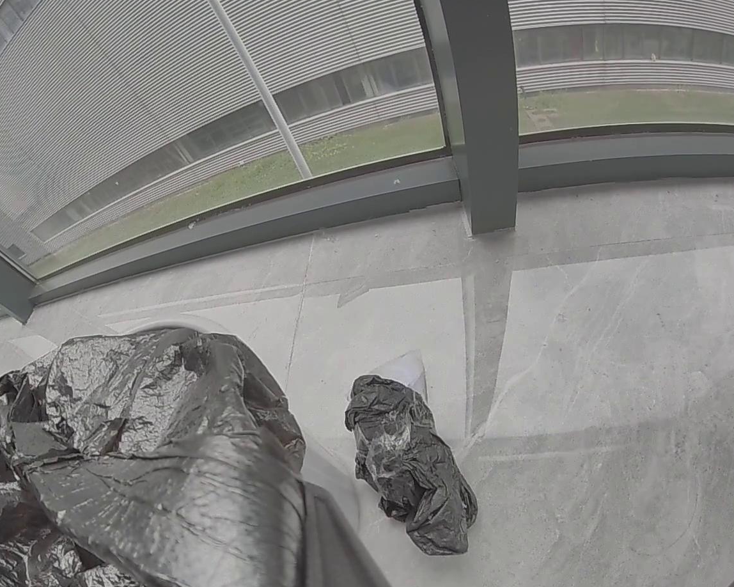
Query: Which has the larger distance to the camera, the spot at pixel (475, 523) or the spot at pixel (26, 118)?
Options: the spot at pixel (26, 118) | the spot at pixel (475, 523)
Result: the spot at pixel (26, 118)
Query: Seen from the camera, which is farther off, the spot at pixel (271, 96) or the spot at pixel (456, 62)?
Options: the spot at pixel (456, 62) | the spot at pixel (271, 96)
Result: the spot at pixel (271, 96)
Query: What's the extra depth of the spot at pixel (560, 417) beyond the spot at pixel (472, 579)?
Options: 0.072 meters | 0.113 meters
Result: 0.072 meters
